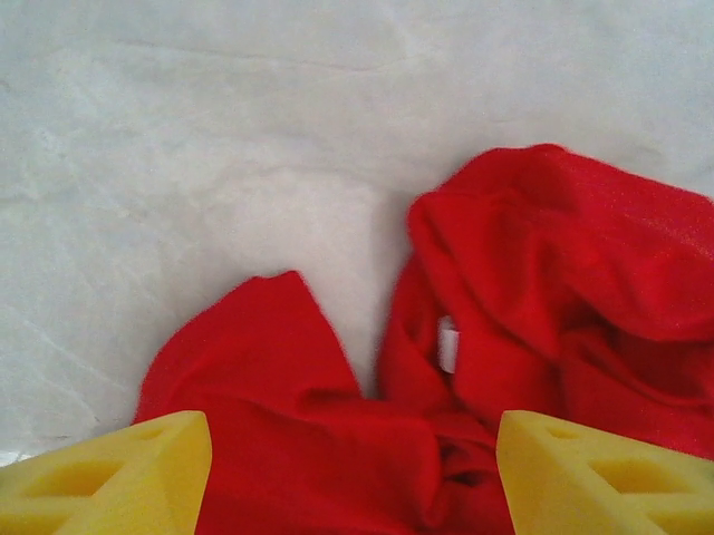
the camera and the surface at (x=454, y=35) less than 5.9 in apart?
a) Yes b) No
b
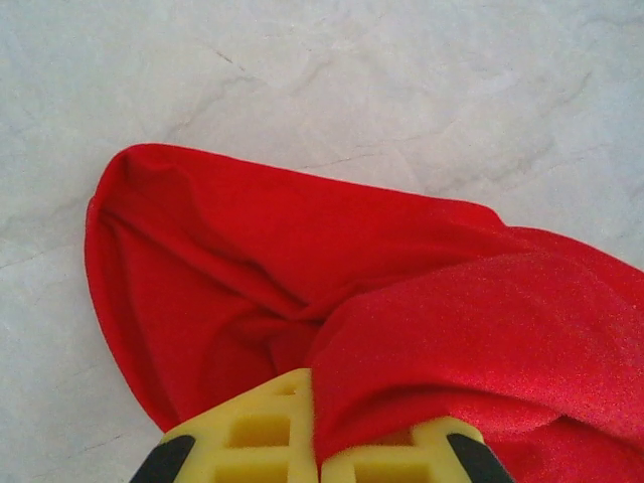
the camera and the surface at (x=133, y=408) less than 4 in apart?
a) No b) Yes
a
